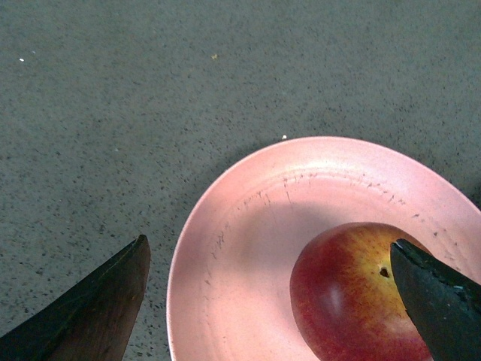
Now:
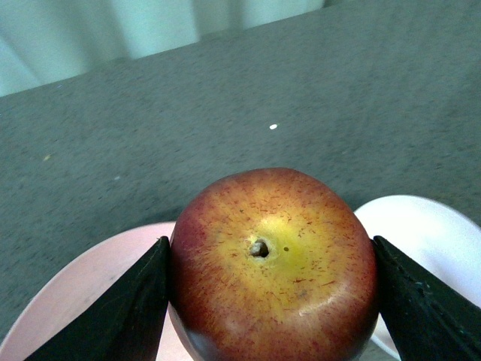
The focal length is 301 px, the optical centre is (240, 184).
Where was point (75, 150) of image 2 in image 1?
[241, 57]
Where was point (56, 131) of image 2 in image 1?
[223, 36]
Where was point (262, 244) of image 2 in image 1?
moved
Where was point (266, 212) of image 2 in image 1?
moved
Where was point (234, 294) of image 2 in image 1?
moved
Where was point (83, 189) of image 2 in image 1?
[249, 94]
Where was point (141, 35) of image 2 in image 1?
out of view
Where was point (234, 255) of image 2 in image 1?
moved
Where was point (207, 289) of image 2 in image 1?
moved
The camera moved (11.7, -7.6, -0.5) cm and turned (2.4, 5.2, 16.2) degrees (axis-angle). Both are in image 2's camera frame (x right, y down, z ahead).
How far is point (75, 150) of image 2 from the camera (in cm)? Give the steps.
Same point in image 1: (241, 57)
Lens distortion: small
Corrected for the turn = (241, 57) rotated by (-2.4, -5.2, -16.2) degrees = (181, 79)
Parallax in x = 181 − 75 = 106 px
Pixels from centre = 181 − 240 = -59 px
Depth = (focal length × move right − pixels from centre × move ahead) / parallax = (301 × 11.7 − (-59) × (-0.5)) / 106 = (3521.7 − 29.5) / 106 = 3492.2 / 106 = 32.9 cm
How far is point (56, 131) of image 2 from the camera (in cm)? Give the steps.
Same point in image 1: (223, 36)
Lens distortion: small
Corrected for the turn = (223, 36) rotated by (-2.4, -5.2, -16.2) degrees = (157, 63)
Parallax in x = 157 − 56 = 101 px
Pixels from centre = 157 − 240 = -83 px
Depth = (focal length × move right − pixels from centre × move ahead) / parallax = (301 × 11.7 − (-83) × (-0.5)) / 101 = (3521.7 − 41.5) / 101 = 3480.2 / 101 = 34.5 cm
